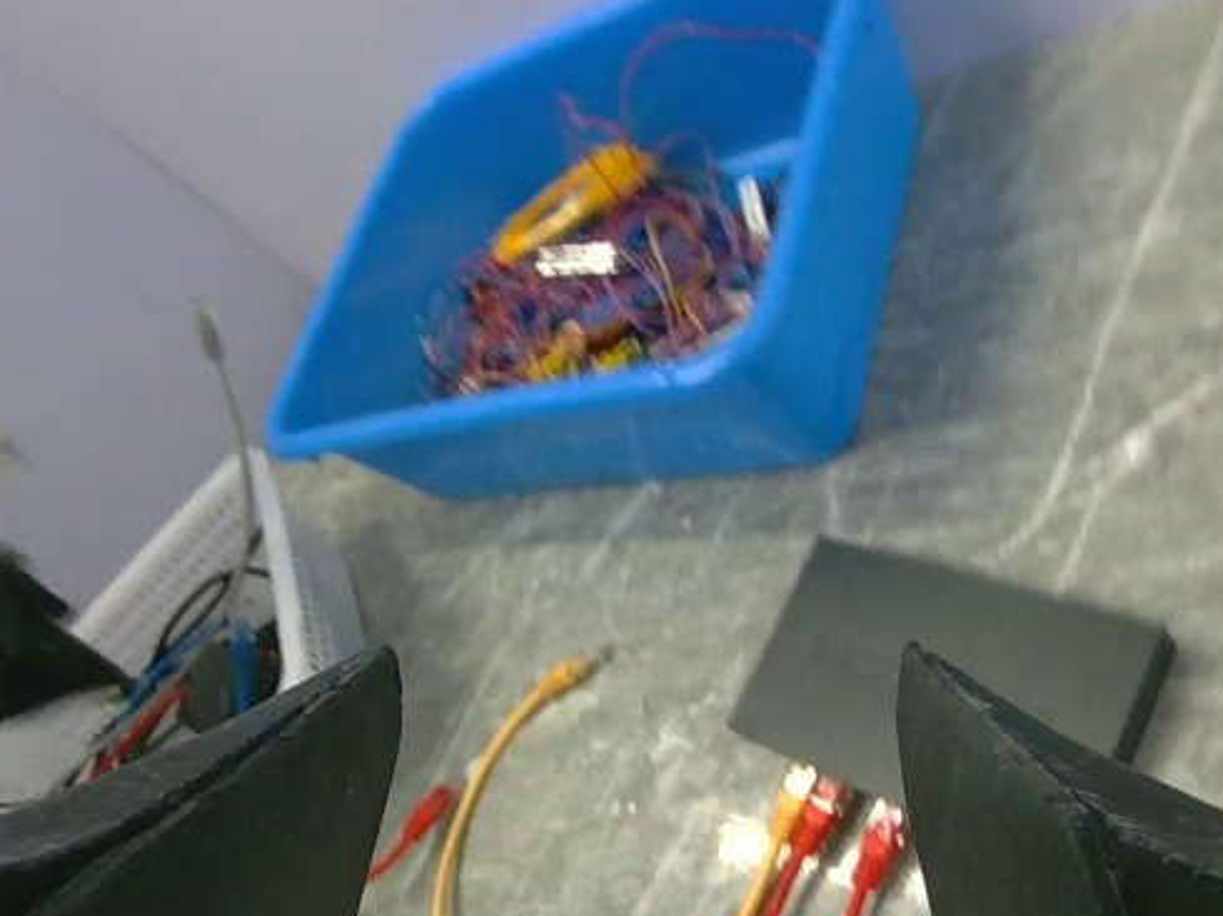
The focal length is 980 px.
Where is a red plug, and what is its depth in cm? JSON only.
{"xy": [884, 847], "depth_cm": 38.4}
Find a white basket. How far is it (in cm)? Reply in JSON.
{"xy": [18, 764], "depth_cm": 72.4}
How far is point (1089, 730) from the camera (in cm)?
34.9
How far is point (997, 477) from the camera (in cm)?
44.5
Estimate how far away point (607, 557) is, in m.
0.572
